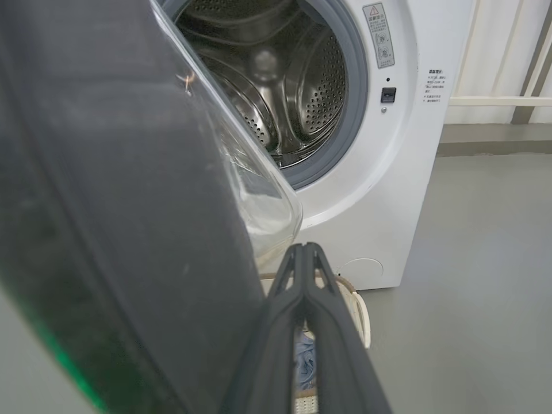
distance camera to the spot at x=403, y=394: 48.1 cm
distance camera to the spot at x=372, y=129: 43.5 cm
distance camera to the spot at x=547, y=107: 128.1 cm
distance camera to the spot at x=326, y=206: 51.9 cm
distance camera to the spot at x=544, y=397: 43.5 cm
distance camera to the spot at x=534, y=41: 109.3 cm
